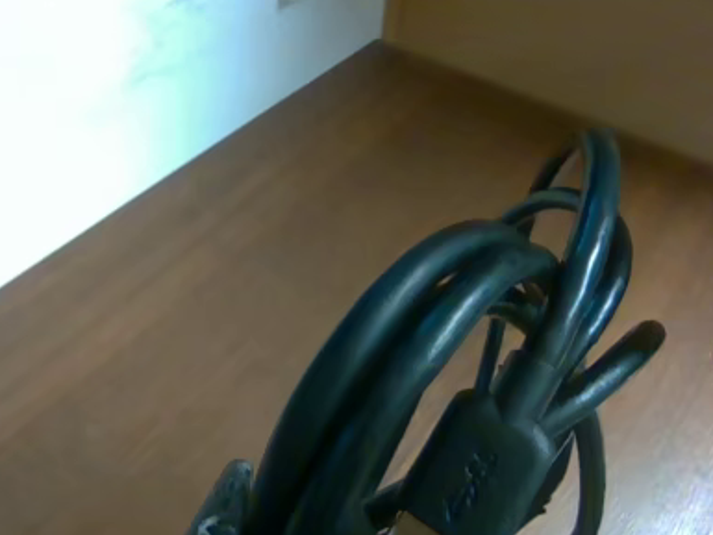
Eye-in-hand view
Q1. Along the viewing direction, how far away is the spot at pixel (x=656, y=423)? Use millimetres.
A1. 528 millimetres

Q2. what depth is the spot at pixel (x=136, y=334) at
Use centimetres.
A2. 54.3 centimetres

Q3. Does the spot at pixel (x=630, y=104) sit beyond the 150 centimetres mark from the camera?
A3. no

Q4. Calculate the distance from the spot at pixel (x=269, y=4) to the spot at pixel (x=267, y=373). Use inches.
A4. 17.4 inches

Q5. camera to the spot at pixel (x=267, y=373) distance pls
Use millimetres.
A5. 528 millimetres

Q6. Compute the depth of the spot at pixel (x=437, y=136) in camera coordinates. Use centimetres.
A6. 78.9 centimetres

